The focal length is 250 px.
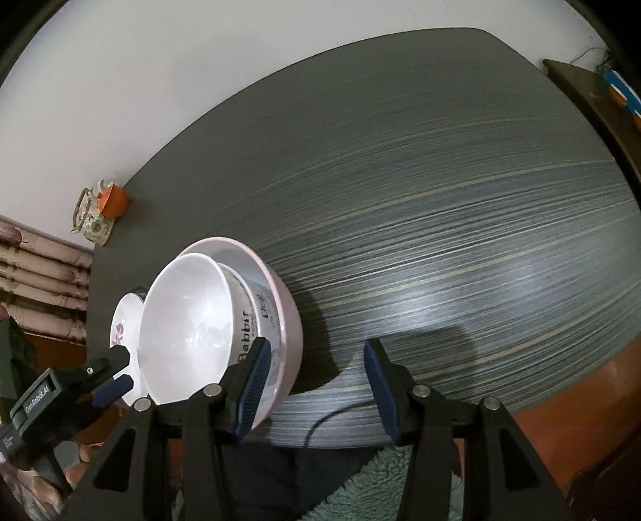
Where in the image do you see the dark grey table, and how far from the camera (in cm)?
(441, 200), 19.5 cm

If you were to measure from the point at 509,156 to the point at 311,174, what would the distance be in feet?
0.717

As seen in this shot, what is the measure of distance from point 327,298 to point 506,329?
0.155 m

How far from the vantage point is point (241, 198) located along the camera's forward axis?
0.281 meters

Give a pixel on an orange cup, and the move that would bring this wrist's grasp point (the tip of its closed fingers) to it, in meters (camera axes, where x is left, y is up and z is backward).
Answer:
(114, 200), offset (0.458, 0.201, -0.261)

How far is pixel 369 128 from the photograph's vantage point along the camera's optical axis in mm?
240

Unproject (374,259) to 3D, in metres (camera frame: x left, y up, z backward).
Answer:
(-0.046, 0.013, -0.205)

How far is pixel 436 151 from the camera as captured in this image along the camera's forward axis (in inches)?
8.10

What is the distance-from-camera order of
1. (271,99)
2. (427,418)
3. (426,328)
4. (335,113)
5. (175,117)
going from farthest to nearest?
(175,117), (271,99), (335,113), (426,328), (427,418)

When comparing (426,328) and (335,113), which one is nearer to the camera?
(426,328)

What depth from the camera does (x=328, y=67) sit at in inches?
11.70

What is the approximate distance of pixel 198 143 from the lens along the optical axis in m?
0.367

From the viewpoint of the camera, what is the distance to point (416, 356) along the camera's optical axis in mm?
175

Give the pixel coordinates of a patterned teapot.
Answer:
[94,224]

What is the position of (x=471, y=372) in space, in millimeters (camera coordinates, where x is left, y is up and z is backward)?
(-117, -76, -155)

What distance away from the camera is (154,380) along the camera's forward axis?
14.6cm

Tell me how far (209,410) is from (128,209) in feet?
1.910

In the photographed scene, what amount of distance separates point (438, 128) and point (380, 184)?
0.326 ft

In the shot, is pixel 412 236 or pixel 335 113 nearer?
pixel 412 236

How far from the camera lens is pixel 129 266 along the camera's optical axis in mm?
365
